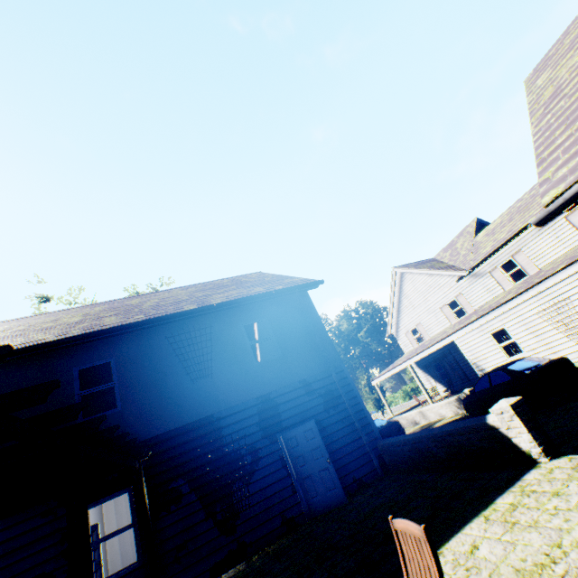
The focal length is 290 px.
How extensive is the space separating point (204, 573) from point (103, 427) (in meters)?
4.31

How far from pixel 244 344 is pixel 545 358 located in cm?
1116

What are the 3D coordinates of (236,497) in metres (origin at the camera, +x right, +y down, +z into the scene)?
(-1.40, 5.51, 7.66)

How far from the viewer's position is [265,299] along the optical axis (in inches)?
436

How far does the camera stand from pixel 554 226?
16016 mm

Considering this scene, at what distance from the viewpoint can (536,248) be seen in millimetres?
17000

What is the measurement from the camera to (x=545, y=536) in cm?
322

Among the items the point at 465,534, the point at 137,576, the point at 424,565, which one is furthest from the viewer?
the point at 137,576

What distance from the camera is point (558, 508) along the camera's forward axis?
11.8 ft

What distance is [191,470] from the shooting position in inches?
304

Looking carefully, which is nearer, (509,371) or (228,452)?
(228,452)

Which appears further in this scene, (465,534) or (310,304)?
(310,304)

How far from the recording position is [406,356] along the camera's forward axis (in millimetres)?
23672

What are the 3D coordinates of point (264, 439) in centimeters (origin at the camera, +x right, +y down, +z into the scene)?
(-74, 446, 857)

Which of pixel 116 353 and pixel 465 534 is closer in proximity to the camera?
pixel 465 534

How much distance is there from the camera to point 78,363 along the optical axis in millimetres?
8406

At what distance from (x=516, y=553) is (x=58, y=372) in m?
10.3

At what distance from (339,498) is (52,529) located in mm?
6791

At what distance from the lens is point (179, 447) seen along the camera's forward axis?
7.93 meters

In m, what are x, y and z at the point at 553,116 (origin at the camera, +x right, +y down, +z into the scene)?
(4.87, -3.17, 5.33)

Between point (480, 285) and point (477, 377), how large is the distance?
7.22m

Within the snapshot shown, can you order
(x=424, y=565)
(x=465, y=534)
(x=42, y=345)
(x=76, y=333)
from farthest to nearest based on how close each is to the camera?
(x=76, y=333) → (x=42, y=345) → (x=465, y=534) → (x=424, y=565)

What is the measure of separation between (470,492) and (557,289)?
11.7 meters
